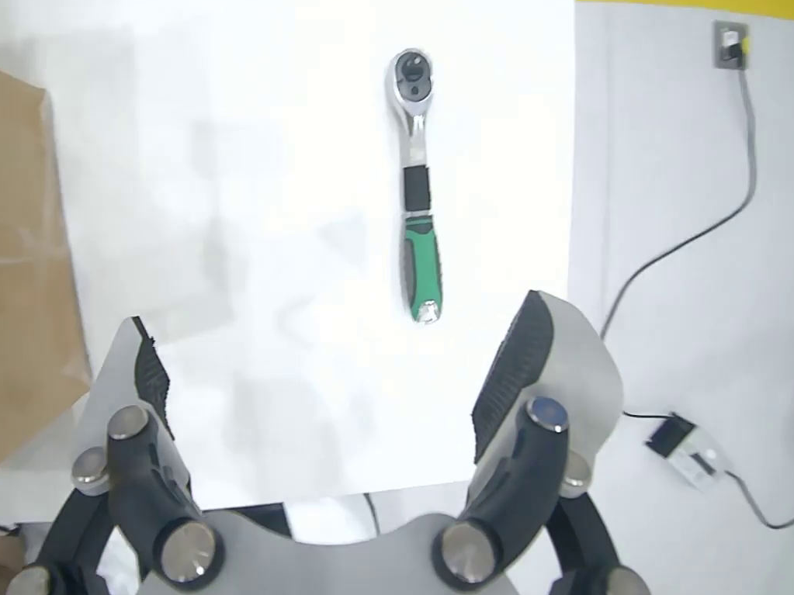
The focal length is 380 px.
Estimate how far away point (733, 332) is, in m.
1.08
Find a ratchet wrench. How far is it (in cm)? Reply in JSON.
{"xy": [410, 70], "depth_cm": 25.5}
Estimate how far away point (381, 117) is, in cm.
29.0
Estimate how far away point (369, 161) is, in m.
0.30
